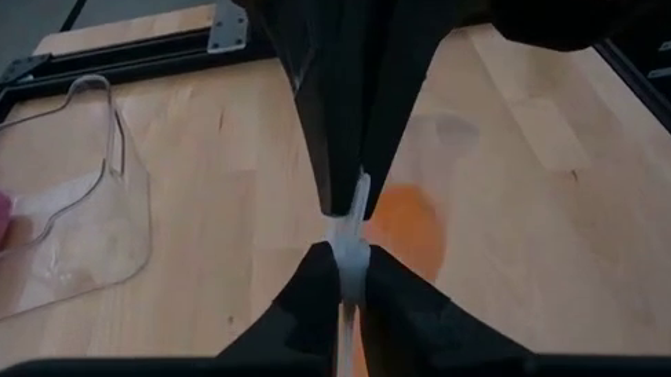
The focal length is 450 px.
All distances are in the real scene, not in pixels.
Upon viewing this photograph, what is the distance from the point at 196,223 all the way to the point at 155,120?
17.5 cm

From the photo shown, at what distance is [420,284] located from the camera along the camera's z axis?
0.272 feet

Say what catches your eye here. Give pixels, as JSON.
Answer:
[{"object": "roll", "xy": [408, 226]}]

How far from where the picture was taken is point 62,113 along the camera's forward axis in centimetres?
53.7

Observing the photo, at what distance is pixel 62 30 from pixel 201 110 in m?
2.43

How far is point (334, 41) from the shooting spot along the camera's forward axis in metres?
0.10

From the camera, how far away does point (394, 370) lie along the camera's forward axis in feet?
0.24

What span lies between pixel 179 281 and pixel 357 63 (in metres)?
0.31

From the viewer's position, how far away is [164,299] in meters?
0.35

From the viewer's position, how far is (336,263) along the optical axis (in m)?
0.10

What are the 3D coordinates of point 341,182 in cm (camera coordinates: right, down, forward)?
(0.1, -0.1, 10.4)

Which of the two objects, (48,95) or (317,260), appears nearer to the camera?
(317,260)

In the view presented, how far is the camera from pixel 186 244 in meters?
0.39

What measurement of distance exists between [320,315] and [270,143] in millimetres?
400

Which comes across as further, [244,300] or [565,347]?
[244,300]

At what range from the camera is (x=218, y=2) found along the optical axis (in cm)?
61.8

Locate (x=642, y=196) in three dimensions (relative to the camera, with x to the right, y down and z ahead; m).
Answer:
(0.246, 0.006, 0.372)

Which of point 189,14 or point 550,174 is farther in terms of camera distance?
point 189,14
